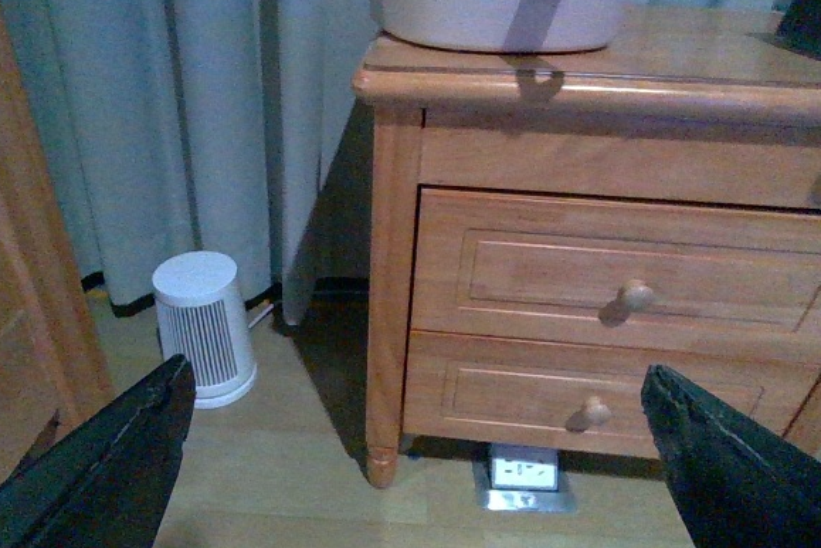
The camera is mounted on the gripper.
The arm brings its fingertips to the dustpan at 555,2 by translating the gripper 12.7 centimeters to the right, 2.9 centimeters up and 36.4 centimeters forward.
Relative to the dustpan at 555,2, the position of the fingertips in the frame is lower.
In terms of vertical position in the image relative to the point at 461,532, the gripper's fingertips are further up.
